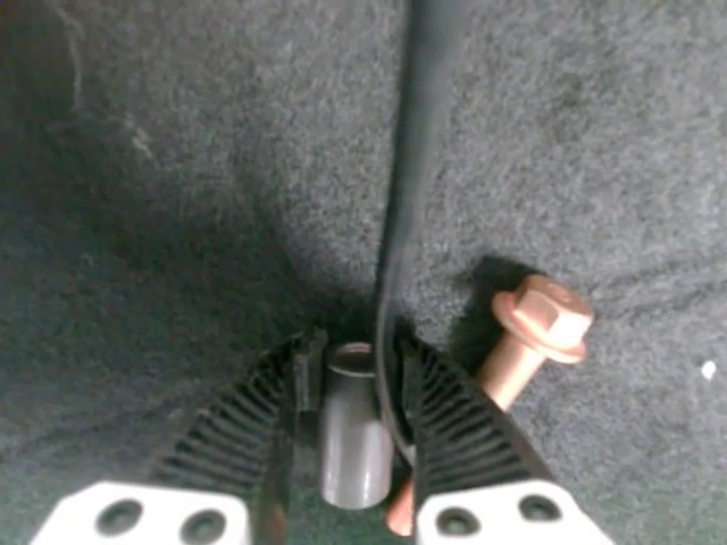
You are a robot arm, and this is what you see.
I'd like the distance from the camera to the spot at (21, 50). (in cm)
10.7
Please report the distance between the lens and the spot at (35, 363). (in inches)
5.2
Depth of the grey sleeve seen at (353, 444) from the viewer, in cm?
12.2
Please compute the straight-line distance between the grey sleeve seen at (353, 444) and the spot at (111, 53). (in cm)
10.2
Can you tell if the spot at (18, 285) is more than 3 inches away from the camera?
yes
